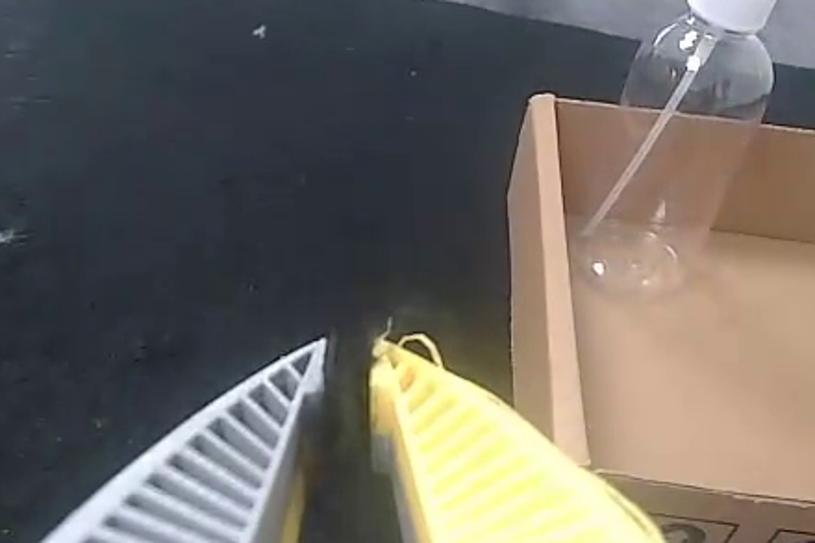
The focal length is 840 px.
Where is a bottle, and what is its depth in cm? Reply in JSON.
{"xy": [708, 65], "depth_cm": 25.3}
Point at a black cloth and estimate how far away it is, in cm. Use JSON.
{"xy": [123, 195], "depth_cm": 32.4}
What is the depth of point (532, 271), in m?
0.26
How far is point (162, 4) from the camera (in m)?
0.44
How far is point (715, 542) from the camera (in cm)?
20.0
